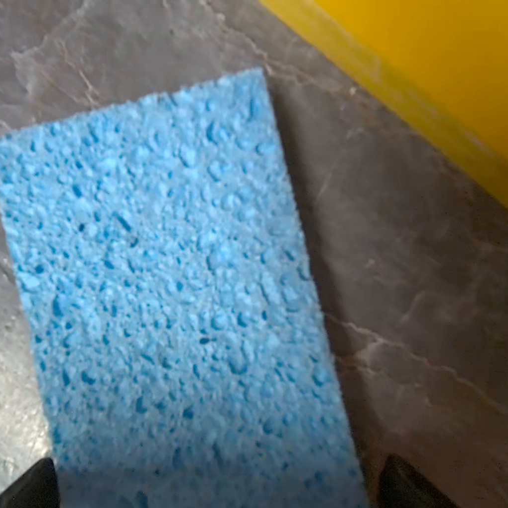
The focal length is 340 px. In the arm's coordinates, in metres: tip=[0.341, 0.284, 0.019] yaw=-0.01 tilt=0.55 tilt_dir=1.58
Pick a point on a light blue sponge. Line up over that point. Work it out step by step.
Light blue sponge: pixel (214, 486)
Spot straight below the gripper: (208, 480)
Offset right in the image: about 0.002 m
Offset up in the image: about 0.002 m
Image right, in the arm's axes = (cos(yaw), sin(yaw)) = (cos(-0.01), sin(-0.01)) = (1.000, -0.010)
Image up, in the arm's axes = (-sin(yaw), cos(yaw)) = (0.010, 1.000)
Move = offset right * image right + offset up * image up = 0.002 * (1.000, -0.010) + 0.002 * (0.010, 1.000) = (0.002, 0.002) m
Goal = tip + move = (0.341, 0.284) + (0.002, 0.002) = (0.343, 0.286) m
Distance to move = sqrt(0.002^2 + 0.002^2) = 0.003 m
Lined up before moving (within 0.02 m)? 0.003 < 0.02, so yes
